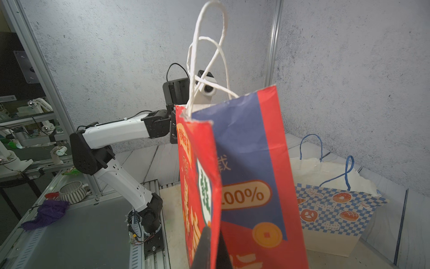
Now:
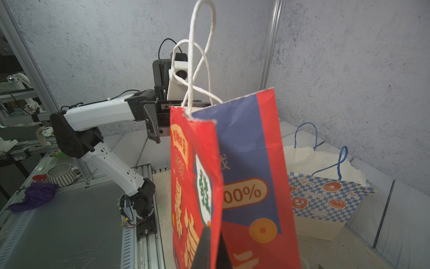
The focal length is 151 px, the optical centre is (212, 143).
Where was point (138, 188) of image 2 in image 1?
[147, 203]
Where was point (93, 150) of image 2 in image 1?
[106, 166]
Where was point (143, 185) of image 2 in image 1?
[152, 200]
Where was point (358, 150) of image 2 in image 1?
[365, 160]
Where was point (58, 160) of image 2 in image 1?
[69, 178]
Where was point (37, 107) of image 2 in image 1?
[54, 128]
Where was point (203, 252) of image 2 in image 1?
on the gripper
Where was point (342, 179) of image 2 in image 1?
[352, 189]
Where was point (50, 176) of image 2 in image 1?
[62, 193]
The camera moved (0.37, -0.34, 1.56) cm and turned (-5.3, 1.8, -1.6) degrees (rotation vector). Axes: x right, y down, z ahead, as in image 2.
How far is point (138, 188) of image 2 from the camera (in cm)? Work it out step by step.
In image 1: (147, 203)
Lens distortion: small, but non-square pixels can throw off triangulation
Depth by eye ≈ 52.5 cm
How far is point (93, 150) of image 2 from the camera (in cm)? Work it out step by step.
In image 1: (106, 166)
Lens distortion: small
Corrected for the turn = (106, 166) rotated by (5.3, -1.8, 1.6) degrees = (99, 149)
Shift in x = 99 - 93 = 6 px, too small to triangulate
Depth by eye ≈ 42.4 cm
